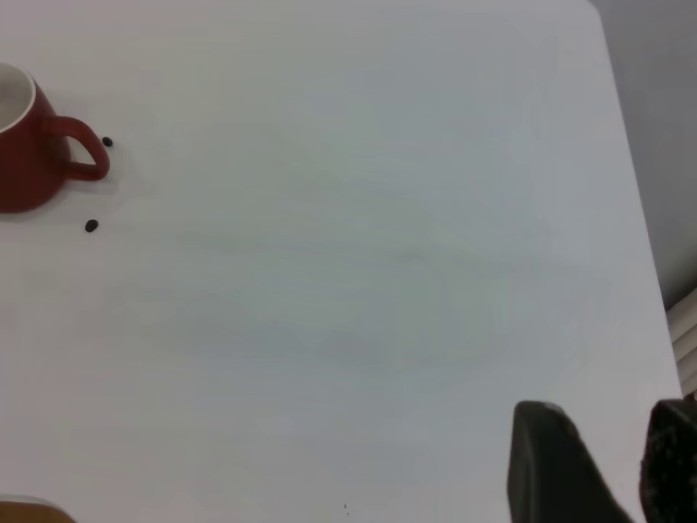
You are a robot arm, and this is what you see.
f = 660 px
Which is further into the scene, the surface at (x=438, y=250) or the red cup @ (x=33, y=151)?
surface at (x=438, y=250)
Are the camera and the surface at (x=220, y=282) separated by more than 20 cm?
yes
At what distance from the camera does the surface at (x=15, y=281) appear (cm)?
50.0
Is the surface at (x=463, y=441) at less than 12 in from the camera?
no
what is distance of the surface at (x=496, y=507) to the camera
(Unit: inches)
17.9
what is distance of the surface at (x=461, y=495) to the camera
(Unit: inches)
17.9
